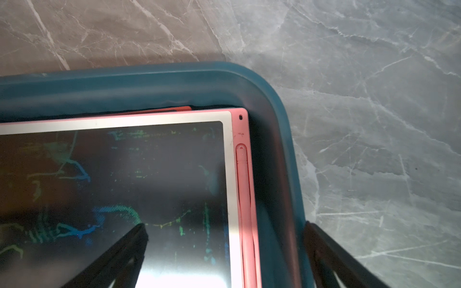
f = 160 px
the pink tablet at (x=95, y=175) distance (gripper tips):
12 centimetres.
